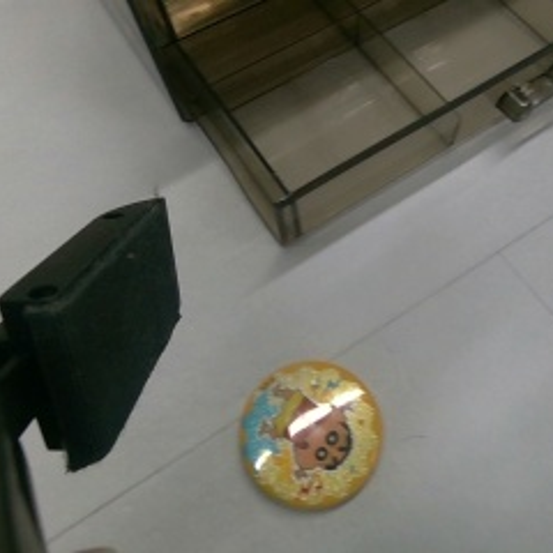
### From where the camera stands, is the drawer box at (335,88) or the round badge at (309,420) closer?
the round badge

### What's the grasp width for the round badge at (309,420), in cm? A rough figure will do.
4 cm

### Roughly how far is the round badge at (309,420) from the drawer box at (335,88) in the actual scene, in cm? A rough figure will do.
14 cm

